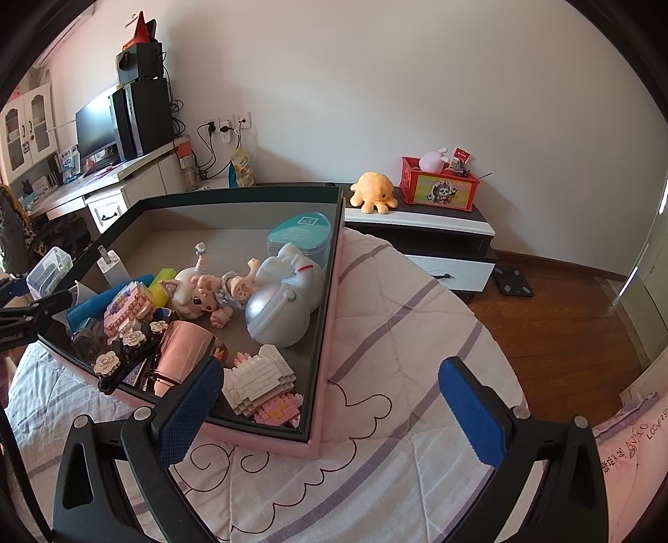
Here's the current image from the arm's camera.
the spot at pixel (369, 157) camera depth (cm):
110.0
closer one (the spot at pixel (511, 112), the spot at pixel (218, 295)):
spot at pixel (218, 295)
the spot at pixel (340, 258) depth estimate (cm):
23.9
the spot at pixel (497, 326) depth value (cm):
103.6
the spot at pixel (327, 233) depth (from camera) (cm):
22.1
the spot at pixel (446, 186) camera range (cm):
95.5
